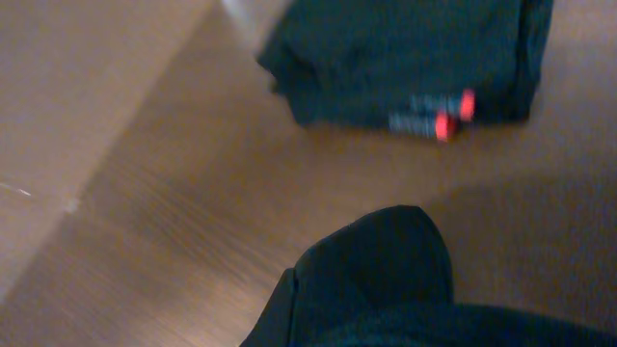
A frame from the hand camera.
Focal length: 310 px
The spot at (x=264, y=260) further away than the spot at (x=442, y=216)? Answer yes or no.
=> Yes.
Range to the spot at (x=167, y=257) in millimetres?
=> 304 millimeters.
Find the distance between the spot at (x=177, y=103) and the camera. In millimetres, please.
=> 424 millimeters.
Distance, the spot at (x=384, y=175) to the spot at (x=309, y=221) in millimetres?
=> 73 millimeters.
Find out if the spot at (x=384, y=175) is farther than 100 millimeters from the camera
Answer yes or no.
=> Yes.
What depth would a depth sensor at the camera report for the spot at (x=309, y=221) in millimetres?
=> 265 millimeters.
